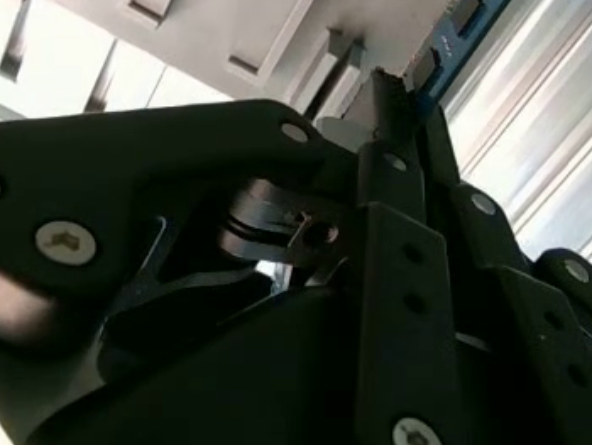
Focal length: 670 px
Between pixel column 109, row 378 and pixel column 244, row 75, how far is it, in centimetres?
Around 20.5 centimetres, point to point.

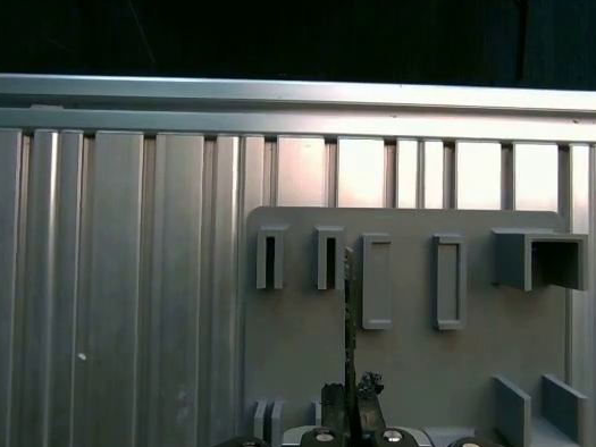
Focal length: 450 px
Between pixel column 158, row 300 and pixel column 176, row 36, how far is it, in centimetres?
Around 94.8 centimetres, point to point.

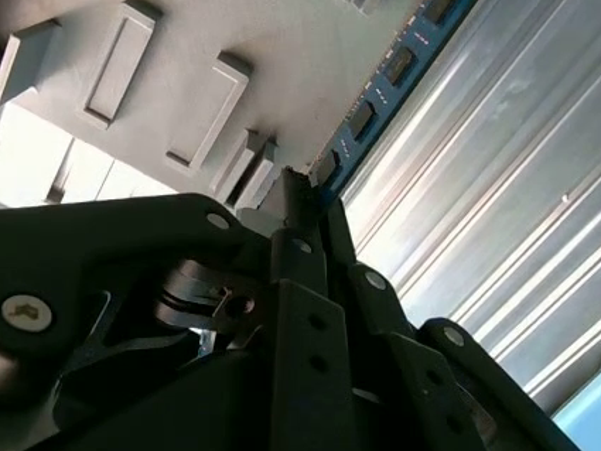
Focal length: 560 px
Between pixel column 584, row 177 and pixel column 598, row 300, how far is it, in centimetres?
Around 8.3 centimetres, point to point.

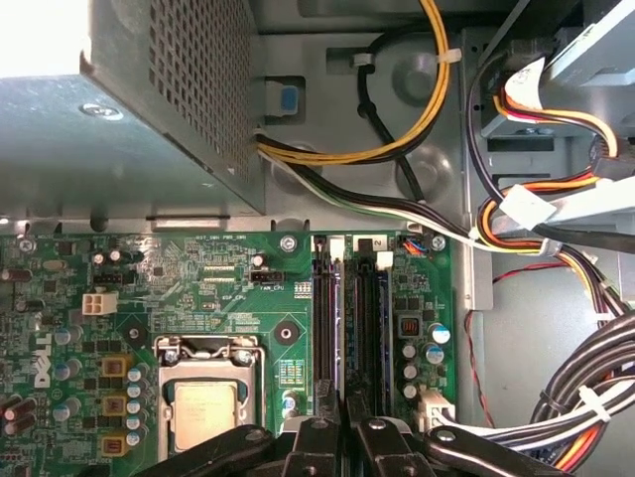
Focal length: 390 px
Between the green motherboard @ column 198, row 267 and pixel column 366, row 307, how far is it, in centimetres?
Around 8.4 centimetres, point to point.

